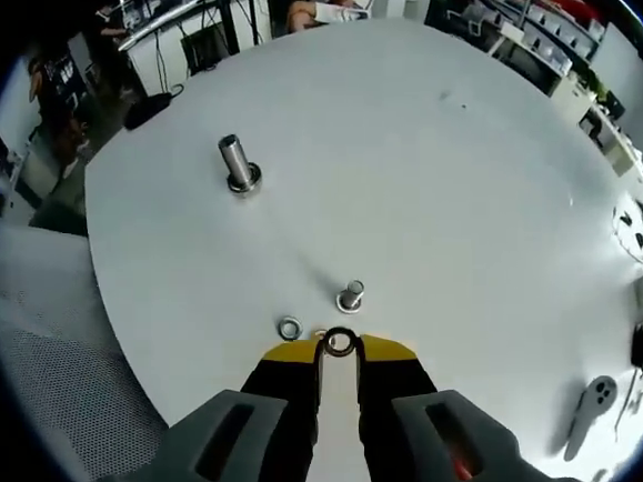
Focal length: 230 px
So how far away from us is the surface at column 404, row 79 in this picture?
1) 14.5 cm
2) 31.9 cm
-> 2
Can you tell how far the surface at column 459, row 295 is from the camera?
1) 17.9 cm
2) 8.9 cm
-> 1
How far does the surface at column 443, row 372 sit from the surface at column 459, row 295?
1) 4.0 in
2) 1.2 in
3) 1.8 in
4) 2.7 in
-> 4
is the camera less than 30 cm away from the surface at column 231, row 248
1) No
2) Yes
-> 2
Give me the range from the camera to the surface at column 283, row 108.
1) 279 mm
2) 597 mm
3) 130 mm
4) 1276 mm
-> 1
